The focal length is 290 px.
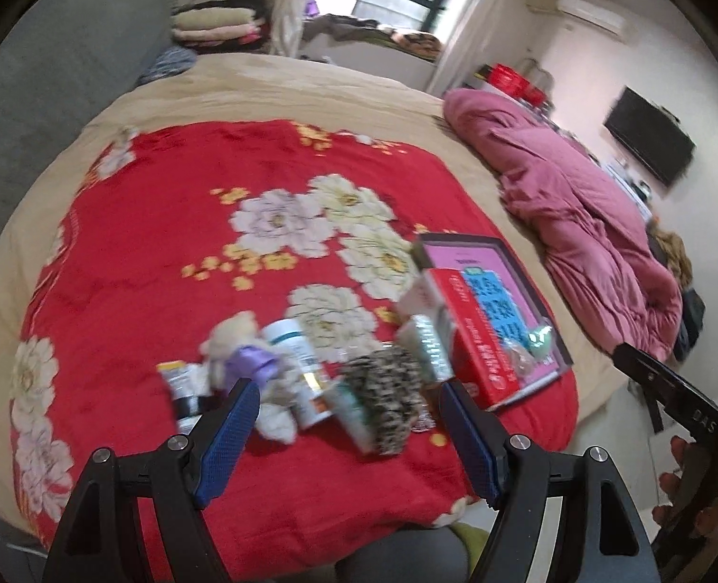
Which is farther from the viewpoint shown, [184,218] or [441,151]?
[441,151]

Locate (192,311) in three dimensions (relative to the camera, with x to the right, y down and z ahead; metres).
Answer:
(-0.192, 0.022, 0.299)

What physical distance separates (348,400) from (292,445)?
7.3 cm

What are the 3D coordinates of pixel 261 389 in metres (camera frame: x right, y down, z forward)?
(-0.080, 0.080, 0.223)

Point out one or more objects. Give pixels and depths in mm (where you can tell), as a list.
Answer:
- leopard-print pouch (389, 393): 240 mm
- red flowered blanket (168, 246): 340 mm
- small plush toy (237, 338): 255 mm
- white bottle (298, 355)

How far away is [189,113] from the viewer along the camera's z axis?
582mm

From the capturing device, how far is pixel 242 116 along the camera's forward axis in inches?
25.05

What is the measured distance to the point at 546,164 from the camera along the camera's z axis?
75.0 cm

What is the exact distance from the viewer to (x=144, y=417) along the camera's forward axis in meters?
0.209

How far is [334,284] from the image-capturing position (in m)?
0.390

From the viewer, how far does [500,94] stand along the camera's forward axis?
7.158 ft

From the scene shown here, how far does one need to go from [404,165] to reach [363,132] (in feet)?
0.683

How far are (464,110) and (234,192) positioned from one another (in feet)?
3.162

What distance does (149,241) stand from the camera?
1.091 ft

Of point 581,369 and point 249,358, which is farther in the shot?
point 581,369

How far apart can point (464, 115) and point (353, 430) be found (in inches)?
45.79

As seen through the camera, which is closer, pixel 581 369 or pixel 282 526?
pixel 282 526

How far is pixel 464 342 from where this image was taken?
29.8 cm
